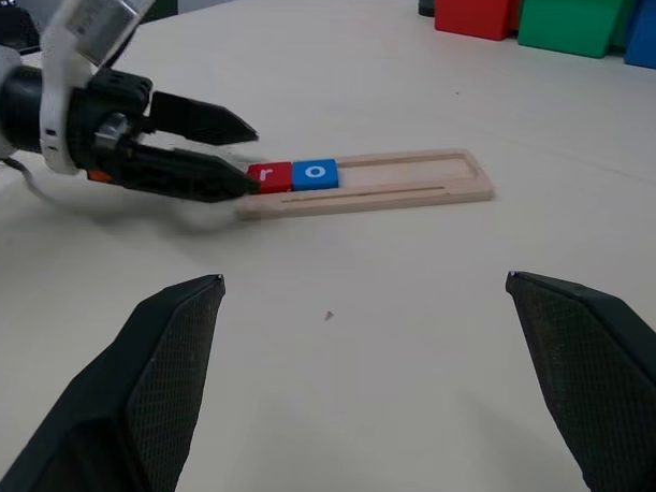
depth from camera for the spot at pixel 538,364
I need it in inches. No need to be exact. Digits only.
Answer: 4
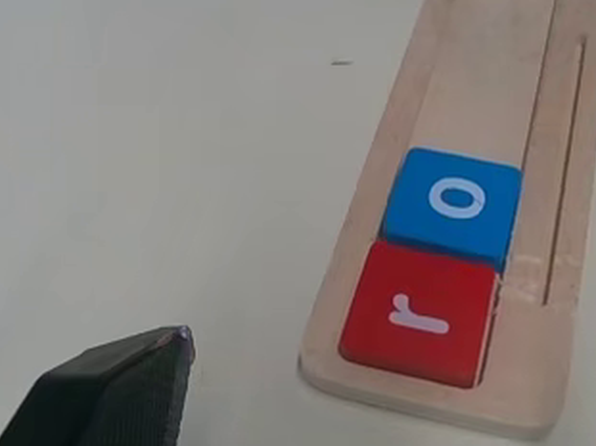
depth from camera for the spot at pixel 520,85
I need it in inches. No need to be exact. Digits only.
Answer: 8
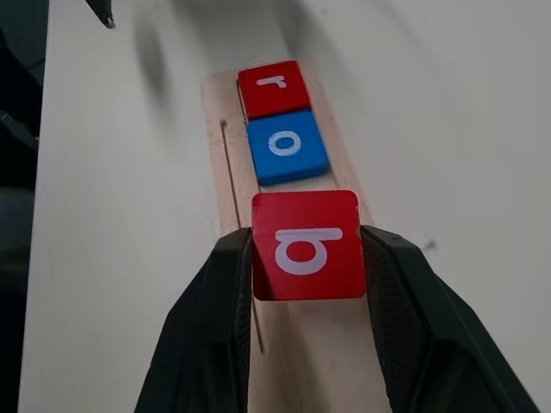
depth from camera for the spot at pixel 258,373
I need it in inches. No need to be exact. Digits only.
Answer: 4
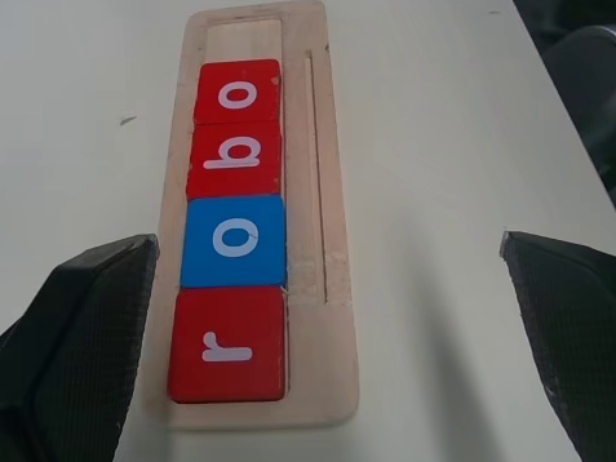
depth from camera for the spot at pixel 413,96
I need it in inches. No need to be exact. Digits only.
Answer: 7
